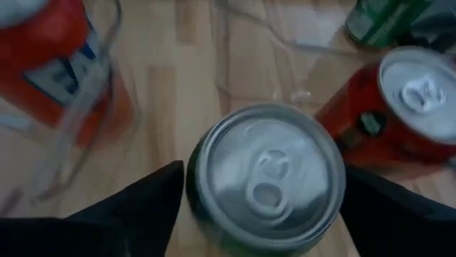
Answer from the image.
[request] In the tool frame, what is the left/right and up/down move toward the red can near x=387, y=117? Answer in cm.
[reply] Move the gripper 6.3 centimeters right and 2.3 centimeters up.
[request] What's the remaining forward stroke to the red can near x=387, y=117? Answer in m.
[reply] 0.009 meters.
